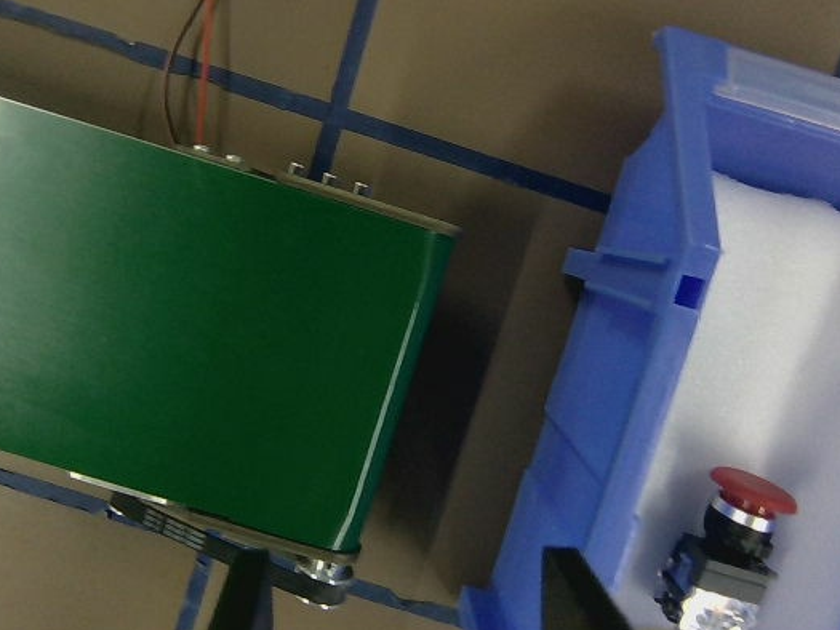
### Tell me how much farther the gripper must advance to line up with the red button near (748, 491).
Roughly 180 mm.

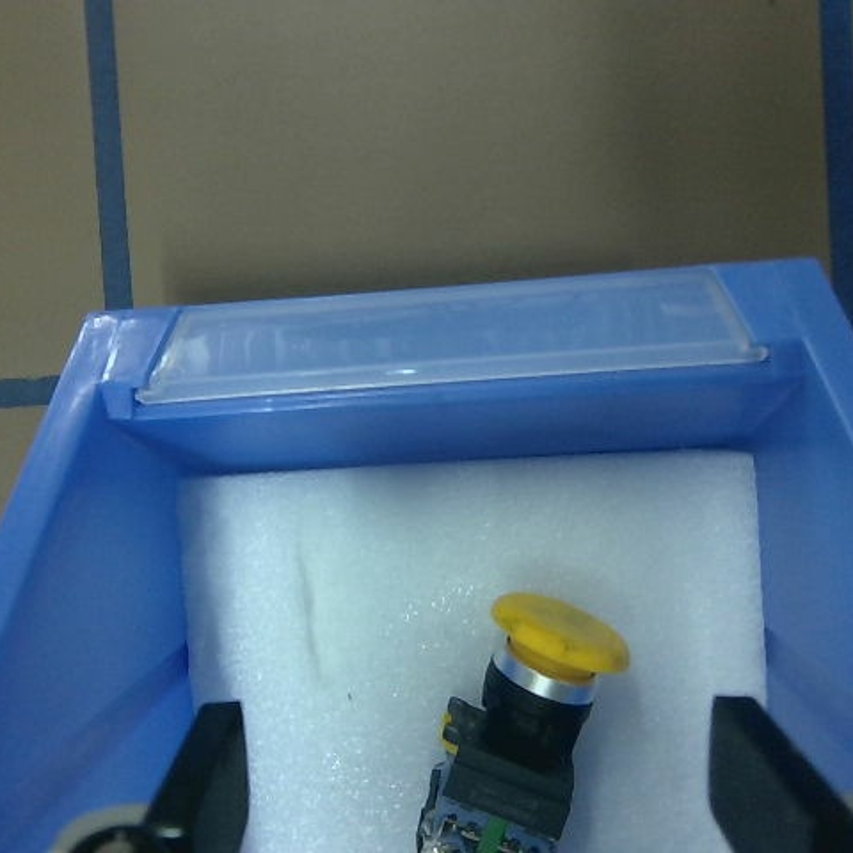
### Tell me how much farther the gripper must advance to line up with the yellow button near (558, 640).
Roughly 49 mm.

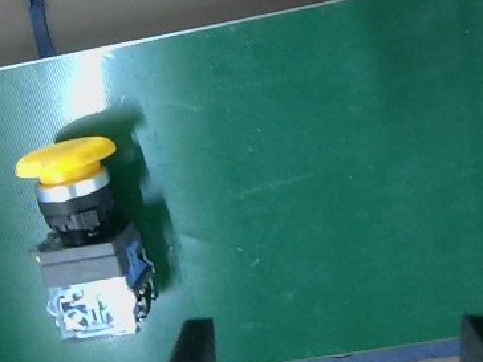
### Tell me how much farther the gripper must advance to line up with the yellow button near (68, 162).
Roughly 91 mm.

